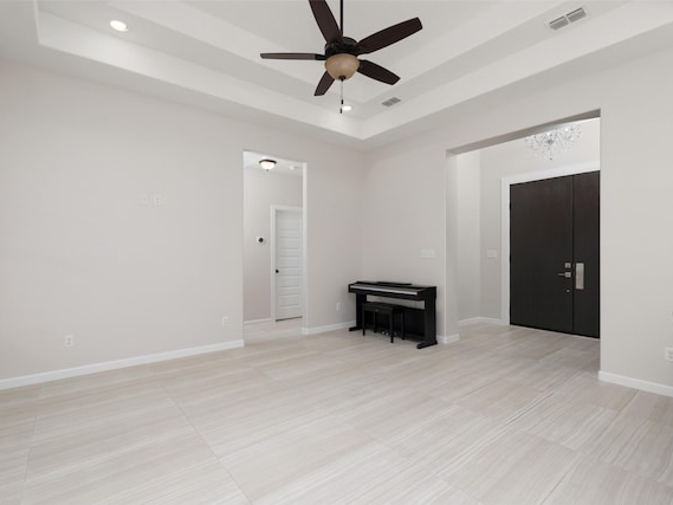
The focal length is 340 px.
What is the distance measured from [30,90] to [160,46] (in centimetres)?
127

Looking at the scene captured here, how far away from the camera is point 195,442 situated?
7.10 ft

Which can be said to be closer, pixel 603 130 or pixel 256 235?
pixel 603 130

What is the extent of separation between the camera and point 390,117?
4916mm

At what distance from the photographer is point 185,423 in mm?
2405

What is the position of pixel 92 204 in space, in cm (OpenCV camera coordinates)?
(-252, -50, 344)

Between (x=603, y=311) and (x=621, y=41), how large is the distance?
2.39 metres

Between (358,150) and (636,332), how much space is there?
442 cm

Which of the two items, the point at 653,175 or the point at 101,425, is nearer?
the point at 101,425

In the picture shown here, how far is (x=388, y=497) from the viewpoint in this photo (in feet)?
5.55

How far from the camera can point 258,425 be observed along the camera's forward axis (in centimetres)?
240

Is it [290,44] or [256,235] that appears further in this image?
[256,235]

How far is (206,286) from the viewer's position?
13.8ft

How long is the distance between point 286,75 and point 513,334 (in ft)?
15.9

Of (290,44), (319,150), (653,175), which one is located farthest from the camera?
(319,150)

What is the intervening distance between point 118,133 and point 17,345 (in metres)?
2.30

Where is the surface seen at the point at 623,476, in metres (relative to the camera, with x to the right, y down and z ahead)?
(1.55, 1.21, 1.90)

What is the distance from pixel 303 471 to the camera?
189 cm

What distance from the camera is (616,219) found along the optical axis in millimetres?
3283

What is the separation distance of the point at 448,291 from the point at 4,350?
4948mm

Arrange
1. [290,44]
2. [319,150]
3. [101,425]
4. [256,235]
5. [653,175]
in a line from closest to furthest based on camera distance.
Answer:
[101,425] → [653,175] → [290,44] → [319,150] → [256,235]

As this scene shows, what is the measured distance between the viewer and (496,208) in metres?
6.05

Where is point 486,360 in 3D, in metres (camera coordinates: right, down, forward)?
(1.72, 1.23, 3.97)
